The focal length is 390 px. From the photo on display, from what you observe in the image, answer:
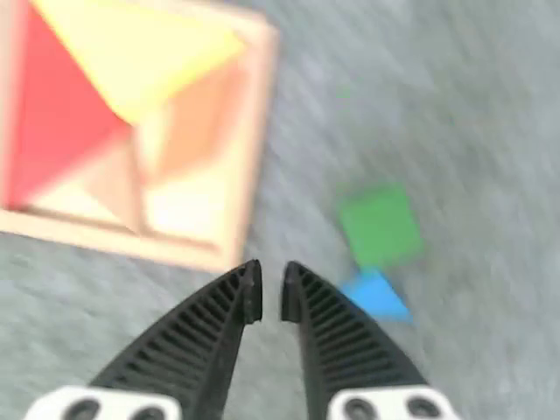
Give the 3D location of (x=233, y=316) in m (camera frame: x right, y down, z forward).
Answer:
(-0.014, 0.027, 0.102)

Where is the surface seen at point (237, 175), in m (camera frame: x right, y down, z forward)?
(-0.026, -0.018, 0.197)

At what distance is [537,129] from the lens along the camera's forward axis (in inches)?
8.54

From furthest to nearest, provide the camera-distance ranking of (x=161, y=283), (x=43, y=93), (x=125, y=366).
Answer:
(x=161, y=283) > (x=43, y=93) > (x=125, y=366)

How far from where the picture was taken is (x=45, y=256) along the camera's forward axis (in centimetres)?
19.7

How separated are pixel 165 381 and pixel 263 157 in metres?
0.14

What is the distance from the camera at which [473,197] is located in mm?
217

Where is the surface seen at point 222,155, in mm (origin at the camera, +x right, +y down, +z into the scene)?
(-33, -28, 198)

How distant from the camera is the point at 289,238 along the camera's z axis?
210mm

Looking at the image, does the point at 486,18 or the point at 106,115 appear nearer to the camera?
the point at 106,115

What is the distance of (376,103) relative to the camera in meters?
0.21

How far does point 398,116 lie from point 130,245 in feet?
0.50

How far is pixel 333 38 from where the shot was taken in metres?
0.20

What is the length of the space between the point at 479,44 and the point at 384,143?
0.236 feet

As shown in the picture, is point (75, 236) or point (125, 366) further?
point (75, 236)

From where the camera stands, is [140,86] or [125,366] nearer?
[125,366]

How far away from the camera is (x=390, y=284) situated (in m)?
0.22

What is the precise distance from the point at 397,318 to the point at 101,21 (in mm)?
211

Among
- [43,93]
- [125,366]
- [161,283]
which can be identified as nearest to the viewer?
[125,366]

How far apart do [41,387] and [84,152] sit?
124 mm

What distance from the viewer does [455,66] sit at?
20.9 cm

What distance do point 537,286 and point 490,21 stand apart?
0.15 m

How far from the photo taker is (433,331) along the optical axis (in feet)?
0.73
